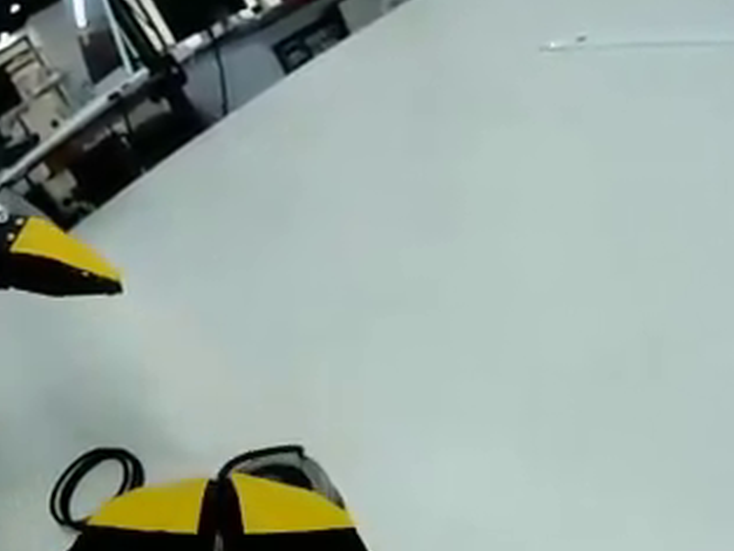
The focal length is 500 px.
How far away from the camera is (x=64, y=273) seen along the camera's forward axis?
0.528ft

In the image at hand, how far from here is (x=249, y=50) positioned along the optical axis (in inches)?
67.95

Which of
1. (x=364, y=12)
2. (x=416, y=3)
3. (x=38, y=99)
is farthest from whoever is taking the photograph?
(x=38, y=99)

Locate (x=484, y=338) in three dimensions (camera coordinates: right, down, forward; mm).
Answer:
(46, 24, 188)

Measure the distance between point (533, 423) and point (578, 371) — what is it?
2.5cm

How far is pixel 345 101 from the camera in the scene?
0.478m

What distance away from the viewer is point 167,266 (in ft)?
1.078

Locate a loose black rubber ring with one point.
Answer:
[92, 484]

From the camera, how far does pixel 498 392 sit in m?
0.166

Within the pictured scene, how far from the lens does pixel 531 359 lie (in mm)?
172

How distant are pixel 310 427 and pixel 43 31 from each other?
4423mm

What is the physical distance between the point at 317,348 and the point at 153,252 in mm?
209

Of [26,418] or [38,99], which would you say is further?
[38,99]

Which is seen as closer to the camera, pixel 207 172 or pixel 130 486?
pixel 130 486

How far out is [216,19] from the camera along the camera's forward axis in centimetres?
212.6

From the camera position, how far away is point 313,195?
1.103ft

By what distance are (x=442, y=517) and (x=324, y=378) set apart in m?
0.081

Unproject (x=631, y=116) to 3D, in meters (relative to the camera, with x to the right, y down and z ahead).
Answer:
(0.171, -0.089, 0.266)
